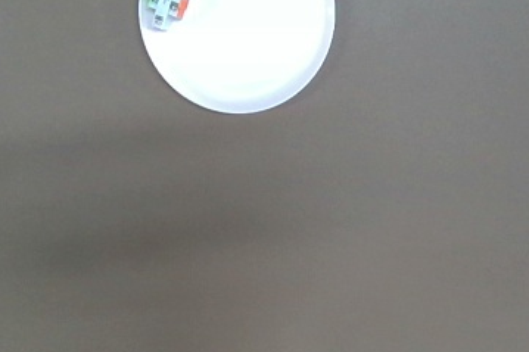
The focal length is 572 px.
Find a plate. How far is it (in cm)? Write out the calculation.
Location: (253, 37)
Opposite edges: (139, 11), (335, 11)
Apparent size = 335 − 139 = 196 px
True size ≈ 18.4 cm
Depth = focal length × true size / apparent size = 572 × 18.4 / 196 = 53.7 cm
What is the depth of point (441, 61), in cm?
56.6
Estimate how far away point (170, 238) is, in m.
0.613
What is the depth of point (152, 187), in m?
0.598
